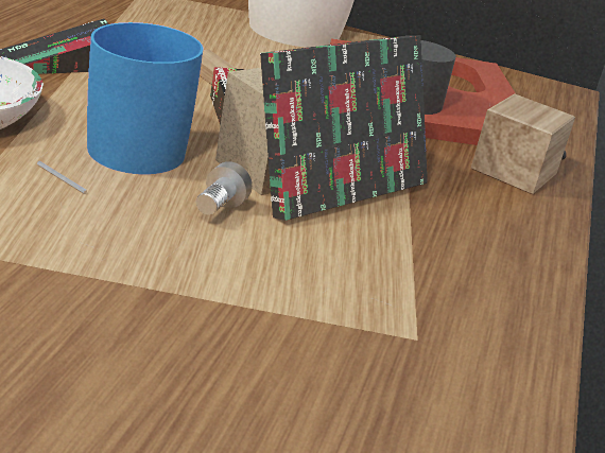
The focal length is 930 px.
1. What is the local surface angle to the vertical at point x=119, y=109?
2 degrees
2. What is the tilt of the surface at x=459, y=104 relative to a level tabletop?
0 degrees
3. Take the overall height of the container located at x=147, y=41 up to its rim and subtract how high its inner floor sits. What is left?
84 mm
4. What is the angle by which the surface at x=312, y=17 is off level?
82 degrees
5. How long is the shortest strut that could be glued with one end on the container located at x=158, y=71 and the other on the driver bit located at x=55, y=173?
35 mm
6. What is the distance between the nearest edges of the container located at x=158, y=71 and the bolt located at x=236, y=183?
40 mm
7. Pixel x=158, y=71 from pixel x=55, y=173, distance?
100 mm
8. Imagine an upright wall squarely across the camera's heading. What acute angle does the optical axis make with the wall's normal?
30 degrees
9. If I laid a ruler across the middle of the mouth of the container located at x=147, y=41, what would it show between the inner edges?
75 mm
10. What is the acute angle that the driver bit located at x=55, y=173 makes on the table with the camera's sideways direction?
38 degrees
